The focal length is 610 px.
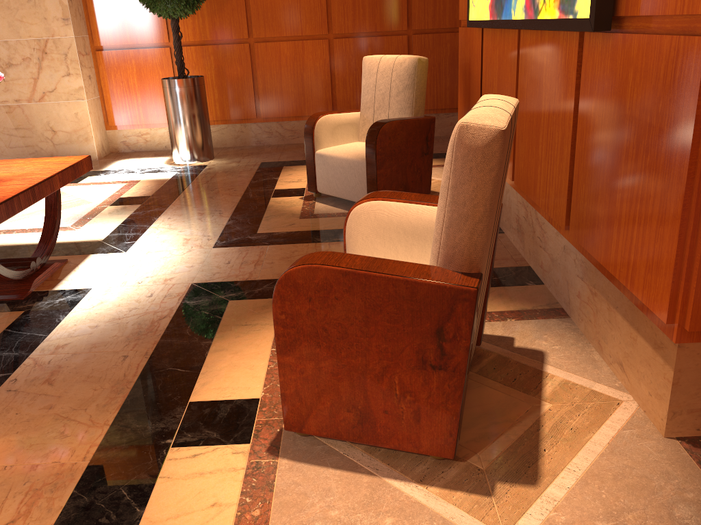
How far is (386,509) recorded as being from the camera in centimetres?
157

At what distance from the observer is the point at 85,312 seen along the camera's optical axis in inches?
110

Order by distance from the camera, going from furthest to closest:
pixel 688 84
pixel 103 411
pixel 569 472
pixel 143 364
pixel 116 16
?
pixel 116 16 > pixel 143 364 > pixel 103 411 > pixel 569 472 > pixel 688 84

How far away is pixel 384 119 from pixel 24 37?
398cm

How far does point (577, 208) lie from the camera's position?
2.27m

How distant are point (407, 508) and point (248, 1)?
18.0ft

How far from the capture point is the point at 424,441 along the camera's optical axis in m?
1.68

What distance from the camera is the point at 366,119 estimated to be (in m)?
4.37

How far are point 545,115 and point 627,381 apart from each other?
1151mm

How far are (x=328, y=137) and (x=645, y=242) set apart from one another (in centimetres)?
283

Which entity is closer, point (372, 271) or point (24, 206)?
point (372, 271)

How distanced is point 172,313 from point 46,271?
938 mm

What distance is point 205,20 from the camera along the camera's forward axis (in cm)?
603

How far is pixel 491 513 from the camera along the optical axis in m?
1.54

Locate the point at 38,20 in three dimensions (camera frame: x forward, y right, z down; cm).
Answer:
(571, -294, -205)

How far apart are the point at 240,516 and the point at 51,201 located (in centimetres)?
251

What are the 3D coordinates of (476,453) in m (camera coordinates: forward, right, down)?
(1.76, 0.37, 0.62)

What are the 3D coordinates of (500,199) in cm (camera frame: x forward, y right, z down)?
(183, 45, -12)

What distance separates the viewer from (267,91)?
6273mm

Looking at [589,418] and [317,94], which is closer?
[589,418]

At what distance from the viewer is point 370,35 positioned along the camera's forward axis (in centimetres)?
612

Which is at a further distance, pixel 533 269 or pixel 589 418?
pixel 533 269

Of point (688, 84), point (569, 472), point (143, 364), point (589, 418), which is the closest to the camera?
point (688, 84)
